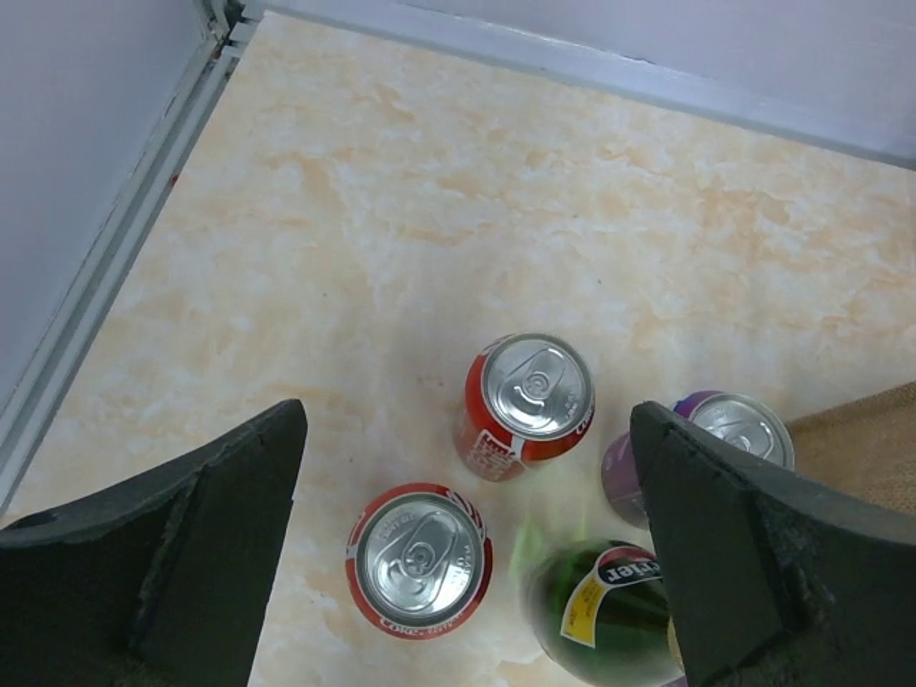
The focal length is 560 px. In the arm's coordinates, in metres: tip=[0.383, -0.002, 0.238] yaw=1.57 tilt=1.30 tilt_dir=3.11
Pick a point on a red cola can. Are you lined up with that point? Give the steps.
Red cola can: pixel (418, 547)
Where the gripper would land if it went straight down: (447, 489)
Error right in the image ~ -0.012 m
Error up in the image ~ -0.024 m
Image right, in the arm's axes = (cos(yaw), sin(yaw)) = (cos(1.57), sin(1.57)) = (0.001, 1.000)
Image up, in the arm's axes = (-sin(yaw), cos(yaw)) = (-1.000, 0.001)
Move = error right * image right + error up * image up = -0.012 * (0.001, 1.000) + (-0.024) * (-1.000, 0.001) = (0.024, -0.012) m
Goal = tip + move = (0.383, -0.002) + (0.024, -0.012) = (0.407, -0.014) m
Length of the move = sqrt(0.024**2 + (-0.012)**2) = 0.027 m
Lined up (within 0.02 m)? 0.027 >= 0.02, so no
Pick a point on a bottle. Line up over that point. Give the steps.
Bottle: pixel (596, 604)
Where the gripper would land if it went straight down: (447, 489)
Error right in the image ~ 0.061 m
Error up in the image ~ -0.046 m
Image right, in the arm's axes = (cos(yaw), sin(yaw)) = (cos(1.57), sin(1.57)) = (0.001, 1.000)
Image up, in the arm's axes = (-sin(yaw), cos(yaw)) = (-1.000, 0.001)
Move = error right * image right + error up * image up = 0.061 * (0.001, 1.000) + (-0.046) * (-1.000, 0.001) = (0.046, 0.061) m
Goal = tip + move = (0.383, -0.002) + (0.046, 0.061) = (0.429, 0.059) m
Length of the move = sqrt(0.046**2 + 0.061**2) = 0.076 m
Lined up before the move (within 0.02 m)? 0.076 >= 0.02, so no
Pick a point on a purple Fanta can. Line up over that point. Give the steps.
Purple Fanta can: pixel (736, 418)
Where the gripper would land if it went straight down: (447, 489)
Error right in the image ~ 0.139 m
Error up in the image ~ 0.036 m
Image right, in the arm's axes = (cos(yaw), sin(yaw)) = (cos(1.57), sin(1.57)) = (0.001, 1.000)
Image up, in the arm's axes = (-sin(yaw), cos(yaw)) = (-1.000, 0.001)
Move = error right * image right + error up * image up = 0.139 * (0.001, 1.000) + 0.036 * (-1.000, 0.001) = (-0.036, 0.139) m
Goal = tip + move = (0.383, -0.002) + (-0.036, 0.139) = (0.347, 0.137) m
Length of the move = sqrt((-0.036)**2 + 0.139**2) = 0.144 m
Lined up before the move (within 0.02 m)? 0.144 >= 0.02, so no
